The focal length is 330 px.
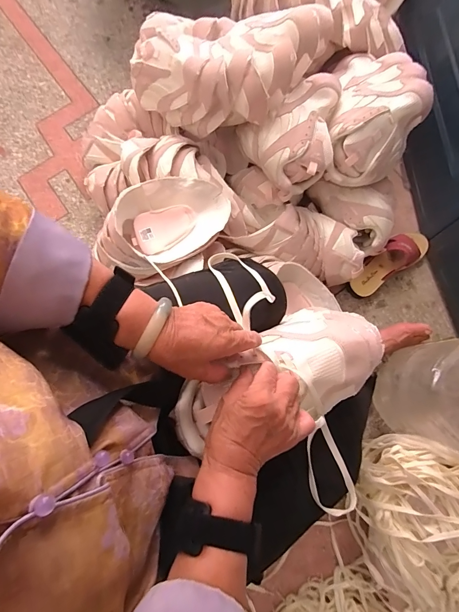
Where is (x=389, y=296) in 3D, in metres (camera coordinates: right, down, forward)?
(0.395, -0.024, 0.819)

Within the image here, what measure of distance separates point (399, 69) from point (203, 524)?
2.716 ft

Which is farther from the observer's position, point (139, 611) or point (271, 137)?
point (271, 137)

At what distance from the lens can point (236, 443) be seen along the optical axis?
0.29m

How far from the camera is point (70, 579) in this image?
17.5 centimetres

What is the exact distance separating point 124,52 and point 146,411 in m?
1.10

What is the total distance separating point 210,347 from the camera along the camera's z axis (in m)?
0.30

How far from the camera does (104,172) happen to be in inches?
30.33

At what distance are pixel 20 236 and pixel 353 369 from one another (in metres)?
0.35

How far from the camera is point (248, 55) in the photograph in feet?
1.88

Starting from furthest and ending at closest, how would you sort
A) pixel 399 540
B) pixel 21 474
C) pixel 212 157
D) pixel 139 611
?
pixel 212 157, pixel 399 540, pixel 139 611, pixel 21 474

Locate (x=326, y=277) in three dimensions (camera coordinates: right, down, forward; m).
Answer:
(0.214, -0.063, 0.735)

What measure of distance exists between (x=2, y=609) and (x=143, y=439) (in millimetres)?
150

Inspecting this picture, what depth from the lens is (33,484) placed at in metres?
0.17

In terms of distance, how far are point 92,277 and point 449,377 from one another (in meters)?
0.54

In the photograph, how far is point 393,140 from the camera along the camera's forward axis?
653 mm

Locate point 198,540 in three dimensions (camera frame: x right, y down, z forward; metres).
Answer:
(-0.024, 0.182, 0.258)

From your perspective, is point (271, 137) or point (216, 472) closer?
point (216, 472)

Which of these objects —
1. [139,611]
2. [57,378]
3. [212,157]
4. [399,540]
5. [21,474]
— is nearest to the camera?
[21,474]

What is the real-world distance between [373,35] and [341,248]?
47.1 cm

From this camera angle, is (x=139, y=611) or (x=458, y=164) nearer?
(x=139, y=611)

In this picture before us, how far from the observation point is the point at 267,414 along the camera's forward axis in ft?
0.98

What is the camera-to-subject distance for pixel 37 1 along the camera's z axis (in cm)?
103.7
